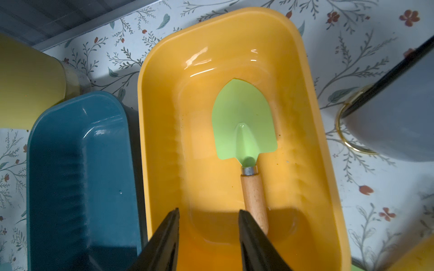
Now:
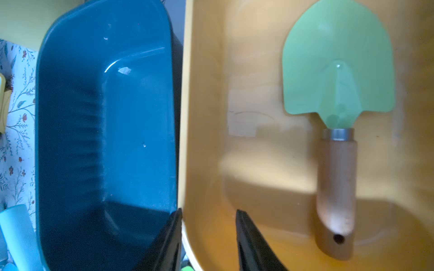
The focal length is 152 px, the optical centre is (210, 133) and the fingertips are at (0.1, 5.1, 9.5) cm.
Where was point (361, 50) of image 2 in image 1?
[253, 115]
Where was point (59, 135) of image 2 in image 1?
[46, 197]
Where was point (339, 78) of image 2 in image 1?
[244, 133]
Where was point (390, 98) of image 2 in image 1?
[274, 143]
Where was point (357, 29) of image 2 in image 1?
[250, 102]
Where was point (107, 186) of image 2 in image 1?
[91, 233]
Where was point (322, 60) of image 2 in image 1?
[234, 122]
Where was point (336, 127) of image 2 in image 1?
[246, 166]
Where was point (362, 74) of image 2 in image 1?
[256, 130]
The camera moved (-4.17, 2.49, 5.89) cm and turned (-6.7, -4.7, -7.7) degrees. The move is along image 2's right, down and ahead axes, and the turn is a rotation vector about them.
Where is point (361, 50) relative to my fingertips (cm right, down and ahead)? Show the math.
Match in image 1: (253, 115)
Lens distortion: small
With the camera's turn undone = (253, 115) rotated by (6.7, 4.7, 7.7) degrees = (271, 103)
Parallax in x = 271 - 361 = -90 px
Pixels from centre = 271 - 210 = 61 px
Depth = (focal length * move right - pixels from centre * move ahead) / parallax = (152 * (-4.17) - 61 * 5.89) / (-90) = (-633.84 - 359.29) / (-90) = -993.13 / (-90) = 11.0 cm
Right of the camera: about 11.0 cm
Down from the camera: about -5.6 cm
Offset = (right, down, depth) - fingertips = (11.0, -5.6, 11.0) - (0.1, 5.1, 9.5) = (10.9, -10.7, 1.5) cm
Is that point where the fingertips would close? no
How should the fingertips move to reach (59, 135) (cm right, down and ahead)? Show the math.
Match in image 1: (46, 197)
Lens distortion: small, but non-square pixels can throw off triangulation
Depth: about 16.9 cm
Right of the camera = (x - centre x) * depth / focal length = (59 - 210) * 16.9 / 152 = -16.8 cm
Down from the camera = (y - centre y) * depth / focal length = (135 - 133) * 16.9 / 152 = 0.2 cm
Offset = (right, down, depth) - fingertips = (-16.8, 0.2, 16.9) - (0.1, 5.1, 9.5) = (-16.9, -4.9, 7.4) cm
Is that point where the fingertips would close? no
